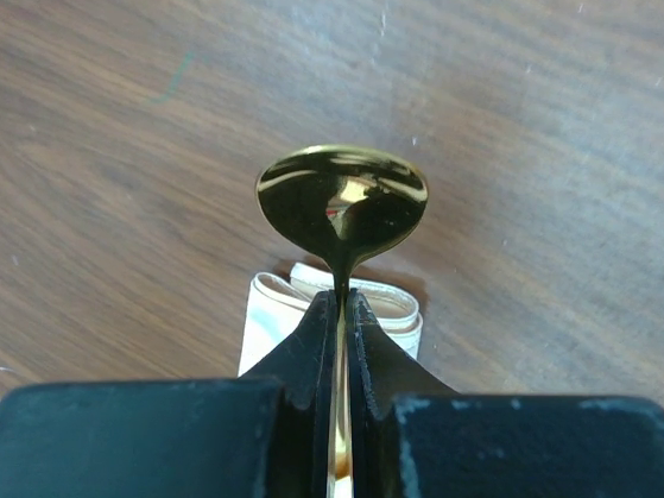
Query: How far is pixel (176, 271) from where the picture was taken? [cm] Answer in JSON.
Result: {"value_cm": 24.6}
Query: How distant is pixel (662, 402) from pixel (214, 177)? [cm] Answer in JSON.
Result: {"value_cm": 22.6}
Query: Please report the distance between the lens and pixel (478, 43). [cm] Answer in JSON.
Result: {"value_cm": 18.2}
